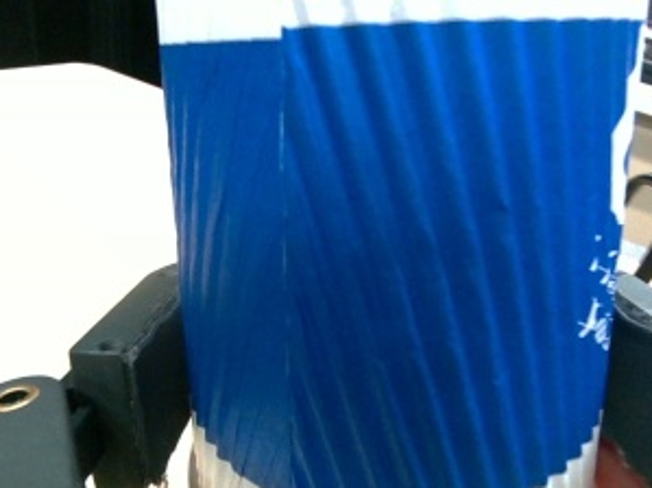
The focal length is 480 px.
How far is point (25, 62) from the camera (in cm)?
113.5
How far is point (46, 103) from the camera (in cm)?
43.5
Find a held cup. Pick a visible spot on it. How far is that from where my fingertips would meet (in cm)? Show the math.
Where the fingertips would meet: pixel (380, 288), depth ~ 11.2 cm
Held cup: pixel (395, 271), depth ~ 4.9 cm
Forward = object depth - fingertip depth = 4.9 - 11.2 = -6.3 cm
Right of the fingertips ~ -0.3 cm
Down from the fingertips ~ -0.5 cm
Total distance = sqrt(forward**2 + right**2 + down**2) = sqrt((-6.3)**2 + (-0.3)**2 + (-0.5)**2) = 6.3 cm
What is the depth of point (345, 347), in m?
0.052
